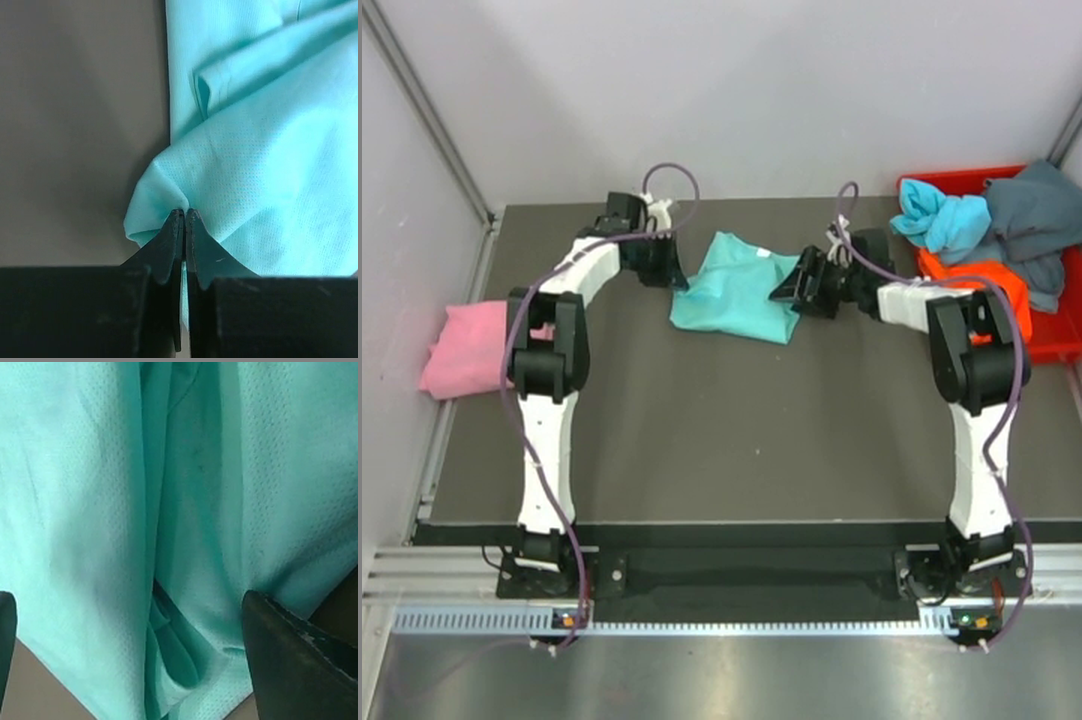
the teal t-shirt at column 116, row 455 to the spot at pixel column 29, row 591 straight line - 3 inches
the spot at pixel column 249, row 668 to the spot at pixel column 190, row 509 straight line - 2 inches
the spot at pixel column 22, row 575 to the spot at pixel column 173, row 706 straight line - 3 inches
